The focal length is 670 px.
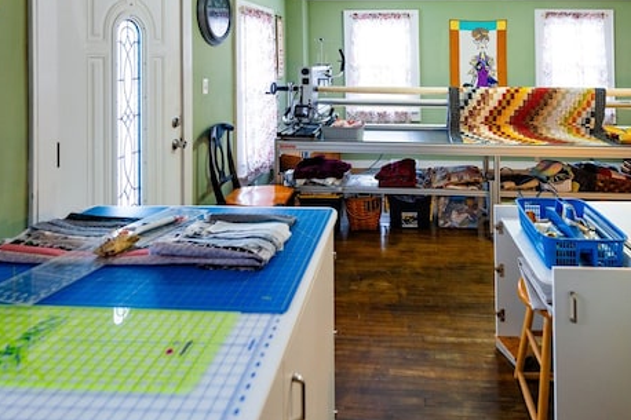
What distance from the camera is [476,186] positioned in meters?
5.54

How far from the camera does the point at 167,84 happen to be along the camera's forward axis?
386 cm

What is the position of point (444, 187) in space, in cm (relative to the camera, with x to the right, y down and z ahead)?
(104, -18, 550)

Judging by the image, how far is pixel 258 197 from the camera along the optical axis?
4715mm

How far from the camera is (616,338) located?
2.20 m

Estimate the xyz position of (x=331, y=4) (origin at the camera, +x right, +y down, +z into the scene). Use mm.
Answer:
(180, -2379, 7818)

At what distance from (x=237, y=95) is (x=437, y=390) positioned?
3.40m

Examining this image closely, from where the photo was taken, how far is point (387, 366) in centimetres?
299

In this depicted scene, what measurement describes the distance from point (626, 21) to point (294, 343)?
7.76 meters

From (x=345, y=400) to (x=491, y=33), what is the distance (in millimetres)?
6115

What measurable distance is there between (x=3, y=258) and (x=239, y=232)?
577 millimetres

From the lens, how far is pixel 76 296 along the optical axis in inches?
52.6

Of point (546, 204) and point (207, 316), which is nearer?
point (207, 316)

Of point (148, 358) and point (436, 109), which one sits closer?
point (148, 358)

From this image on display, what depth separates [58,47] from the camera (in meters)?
2.54

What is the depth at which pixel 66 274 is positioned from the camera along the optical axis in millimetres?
1486

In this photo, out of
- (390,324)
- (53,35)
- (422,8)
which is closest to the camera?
(53,35)

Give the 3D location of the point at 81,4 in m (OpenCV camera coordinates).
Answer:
(-0.98, -0.86, 2.78)

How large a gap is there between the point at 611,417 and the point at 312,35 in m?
6.35

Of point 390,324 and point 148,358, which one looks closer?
point 148,358

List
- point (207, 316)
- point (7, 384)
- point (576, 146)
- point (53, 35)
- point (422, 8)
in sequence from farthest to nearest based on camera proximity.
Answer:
1. point (422, 8)
2. point (576, 146)
3. point (53, 35)
4. point (207, 316)
5. point (7, 384)

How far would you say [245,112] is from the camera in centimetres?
583

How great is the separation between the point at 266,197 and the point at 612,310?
9.41 feet
